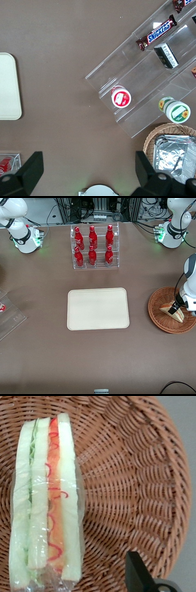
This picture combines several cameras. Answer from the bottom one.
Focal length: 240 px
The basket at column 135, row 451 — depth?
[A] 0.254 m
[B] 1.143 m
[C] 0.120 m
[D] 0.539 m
A
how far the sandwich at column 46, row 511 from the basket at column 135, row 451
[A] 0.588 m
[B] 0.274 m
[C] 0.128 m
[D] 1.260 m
C
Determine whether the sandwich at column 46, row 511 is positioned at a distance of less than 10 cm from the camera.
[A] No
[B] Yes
A
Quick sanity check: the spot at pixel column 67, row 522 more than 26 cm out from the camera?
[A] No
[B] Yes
A
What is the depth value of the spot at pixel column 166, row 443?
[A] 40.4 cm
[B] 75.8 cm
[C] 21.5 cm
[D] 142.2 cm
C
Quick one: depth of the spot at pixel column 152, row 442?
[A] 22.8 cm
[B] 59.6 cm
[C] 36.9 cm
A
